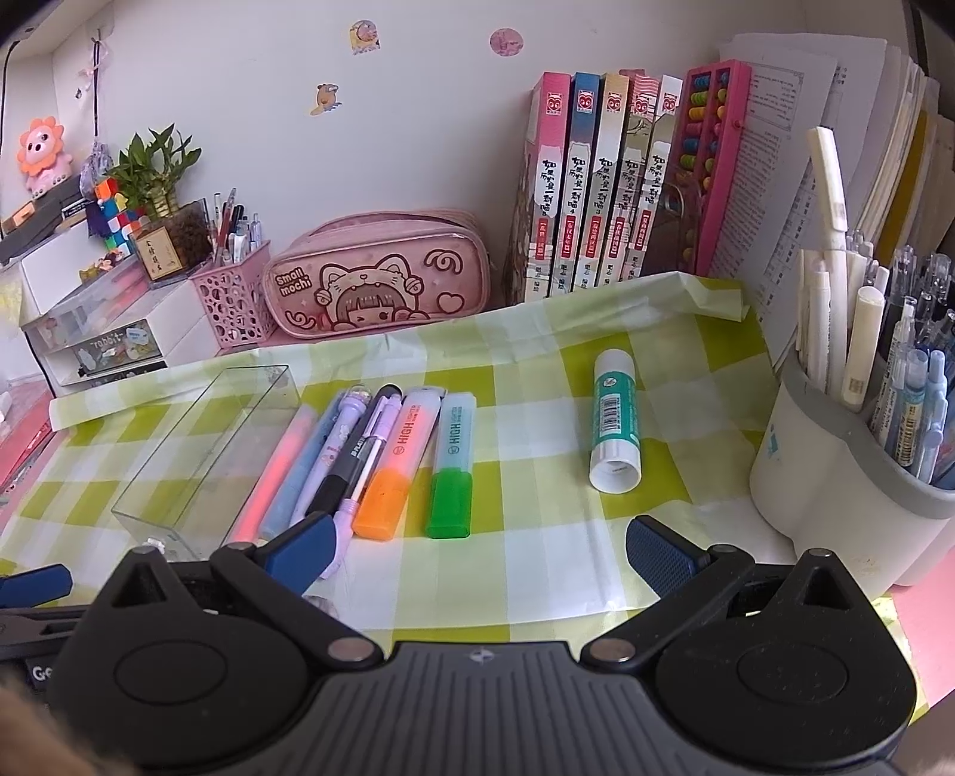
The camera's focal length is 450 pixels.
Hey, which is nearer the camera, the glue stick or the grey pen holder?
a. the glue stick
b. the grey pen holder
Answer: b
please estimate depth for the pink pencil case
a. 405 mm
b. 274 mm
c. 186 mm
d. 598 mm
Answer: a
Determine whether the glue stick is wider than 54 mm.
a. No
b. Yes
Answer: a
